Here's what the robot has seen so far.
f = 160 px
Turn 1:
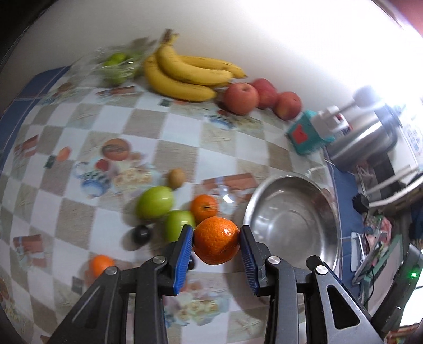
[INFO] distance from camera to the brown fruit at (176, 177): 8.2 inches.
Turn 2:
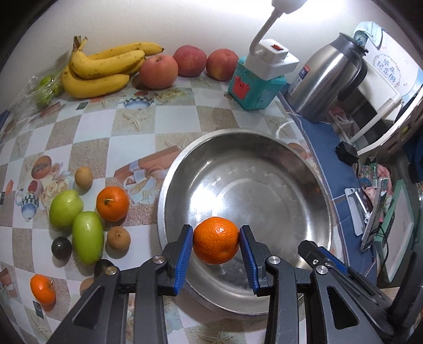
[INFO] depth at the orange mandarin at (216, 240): 4.4 inches.
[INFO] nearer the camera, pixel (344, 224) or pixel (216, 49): Pixel (344, 224).
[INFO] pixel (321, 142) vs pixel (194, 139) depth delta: 4.2 inches.
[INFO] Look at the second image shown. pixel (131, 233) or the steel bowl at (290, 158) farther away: The steel bowl at (290, 158).
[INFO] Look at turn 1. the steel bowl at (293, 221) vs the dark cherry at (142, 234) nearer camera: The dark cherry.
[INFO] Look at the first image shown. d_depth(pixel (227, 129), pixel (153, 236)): 4.0 inches.
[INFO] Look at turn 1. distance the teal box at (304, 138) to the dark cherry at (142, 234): 14.0 inches.
